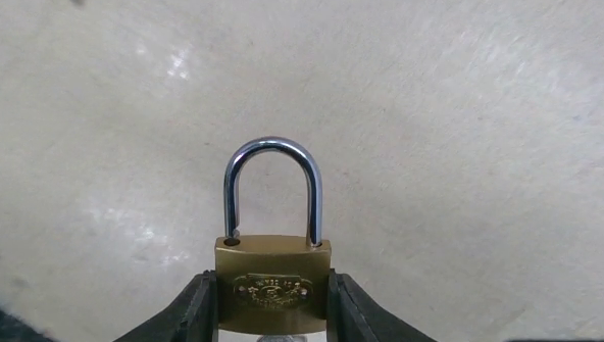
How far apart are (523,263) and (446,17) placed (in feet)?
0.389

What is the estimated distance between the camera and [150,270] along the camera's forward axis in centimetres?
22.0

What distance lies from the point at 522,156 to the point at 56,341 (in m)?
0.252

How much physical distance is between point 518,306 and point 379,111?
11.3 cm

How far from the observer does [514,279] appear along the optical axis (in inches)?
8.19

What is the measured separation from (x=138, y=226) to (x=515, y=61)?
19.5cm

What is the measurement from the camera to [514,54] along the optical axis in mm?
206

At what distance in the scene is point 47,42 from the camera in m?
0.220

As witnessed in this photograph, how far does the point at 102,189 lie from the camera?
22.0 centimetres

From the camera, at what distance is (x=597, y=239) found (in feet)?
0.674

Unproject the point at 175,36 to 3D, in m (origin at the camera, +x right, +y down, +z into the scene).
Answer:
(-0.061, -0.065, 0.216)

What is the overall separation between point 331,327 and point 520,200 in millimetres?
128

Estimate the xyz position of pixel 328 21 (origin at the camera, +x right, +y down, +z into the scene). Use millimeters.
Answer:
(12, -69, 211)

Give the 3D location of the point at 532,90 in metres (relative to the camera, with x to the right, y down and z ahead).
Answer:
(0.103, -0.036, 0.206)

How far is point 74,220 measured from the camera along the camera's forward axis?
222 millimetres

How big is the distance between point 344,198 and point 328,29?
0.079m

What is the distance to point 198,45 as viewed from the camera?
21.5cm

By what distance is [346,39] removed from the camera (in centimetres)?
21.0
